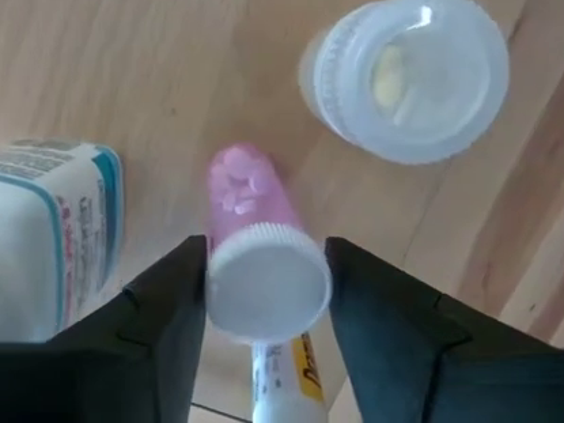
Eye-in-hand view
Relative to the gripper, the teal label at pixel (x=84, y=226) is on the left.
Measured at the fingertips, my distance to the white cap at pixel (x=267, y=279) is 0.7 inches.
